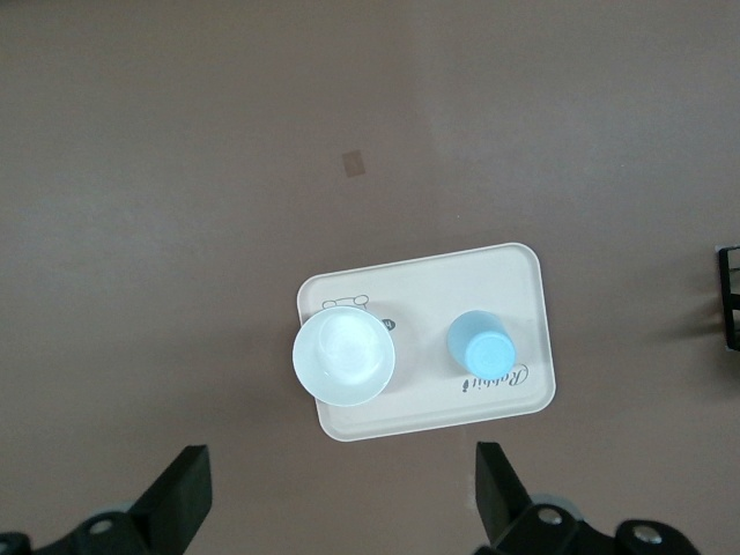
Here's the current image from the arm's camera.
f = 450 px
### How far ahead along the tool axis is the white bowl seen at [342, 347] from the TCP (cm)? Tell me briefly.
Estimated 39.7 cm.

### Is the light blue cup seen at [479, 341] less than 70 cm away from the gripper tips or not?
Yep.

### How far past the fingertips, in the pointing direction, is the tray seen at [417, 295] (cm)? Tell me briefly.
41.0 cm.

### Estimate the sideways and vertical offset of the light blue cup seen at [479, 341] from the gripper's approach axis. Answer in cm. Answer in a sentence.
Go 12.4 cm right and 3.0 cm down.

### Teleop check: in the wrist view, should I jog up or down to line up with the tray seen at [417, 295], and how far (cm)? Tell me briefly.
Approximately 1.0 cm up.

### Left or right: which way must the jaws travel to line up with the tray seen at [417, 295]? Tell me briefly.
My answer: right.

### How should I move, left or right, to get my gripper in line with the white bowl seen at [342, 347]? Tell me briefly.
Going by the photo, left.

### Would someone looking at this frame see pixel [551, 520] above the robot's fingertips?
Nope.

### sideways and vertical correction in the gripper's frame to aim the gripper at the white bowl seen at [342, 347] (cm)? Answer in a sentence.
It's 2.9 cm left and 5.4 cm down in the gripper's frame.

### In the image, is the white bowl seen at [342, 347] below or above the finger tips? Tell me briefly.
In the image, the white bowl seen at [342, 347] is above the finger tips.

